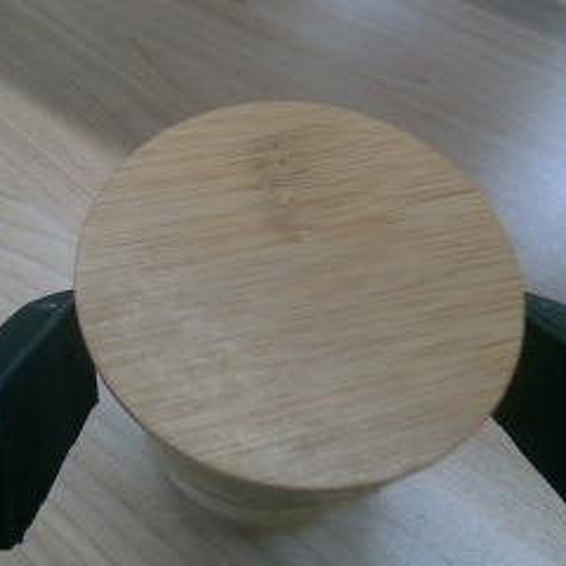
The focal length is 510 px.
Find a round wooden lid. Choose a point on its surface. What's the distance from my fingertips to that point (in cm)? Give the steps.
Where the fingertips would meet: at (284, 322), depth ≈ 11.2 cm
Round wooden lid: at (298, 286), depth ≈ 6.5 cm
Ahead = object depth − fingertip depth = 6.5 − 11.2 = -4.7 cm
Right of the fingertips ≈ -0.2 cm
Down from the fingertips ≈ -0.8 cm
Straight-line distance = √(ahead² + right² + down²) = √((-4.7)² + (-0.2)² + (-0.8)²) = 4.8 cm
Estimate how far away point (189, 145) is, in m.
0.078
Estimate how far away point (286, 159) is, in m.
0.090
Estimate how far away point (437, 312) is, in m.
0.064
